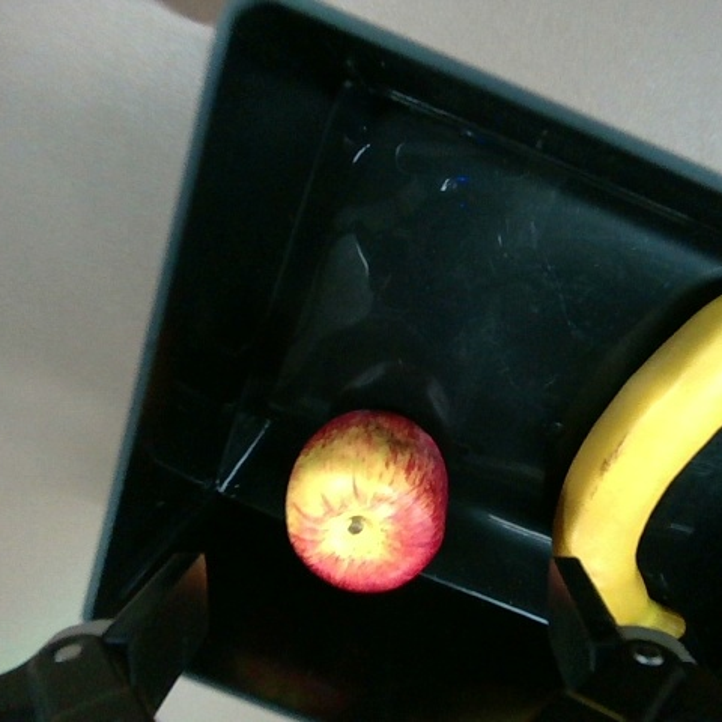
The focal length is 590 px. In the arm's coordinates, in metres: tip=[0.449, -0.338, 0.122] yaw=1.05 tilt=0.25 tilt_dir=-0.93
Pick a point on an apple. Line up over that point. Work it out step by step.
Apple: at (367, 495)
Where the gripper would land: (408, 455)
Error right in the image ~ -0.015 m
Error up in the image ~ -0.010 m
Image right, in the arm's axes = (cos(yaw), sin(yaw)) = (cos(1.05), sin(1.05)) = (0.498, 0.867)
Image up, in the arm's axes = (-sin(yaw), cos(yaw)) = (-0.867, 0.498)
Move = error right * image right + error up * image up = -0.015 * (0.498, 0.867) + (-0.010) * (-0.867, 0.498) = (0.001, -0.018) m
New position = tip + move = (0.449, -0.338) + (0.001, -0.018) = (0.450, -0.356) m
Distance to move = sqrt(0.001**2 + (-0.018)**2) = 0.018 m
Lined up already (within 0.02 m)? 0.018 < 0.02, so yes
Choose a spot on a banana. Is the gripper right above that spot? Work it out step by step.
Banana: at (712, 367)
Where the gripper would land: (408, 455)
Error right in the image ~ 0.119 m
Error up in the image ~ 0.036 m
Image right, in the arm's axes = (cos(yaw), sin(yaw)) = (cos(1.05), sin(1.05)) = (0.498, 0.867)
Image up, in the arm's axes = (-sin(yaw), cos(yaw)) = (-0.867, 0.498)
Move = error right * image right + error up * image up = 0.119 * (0.498, 0.867) + 0.036 * (-0.867, 0.498) = (0.028, 0.121) m
New position = tip + move = (0.449, -0.338) + (0.028, 0.121) = (0.477, -0.217) m
Distance to move = sqrt(0.028**2 + 0.121**2) = 0.124 m
Lined up (within 0.02 m)? 0.124 >= 0.02, so no
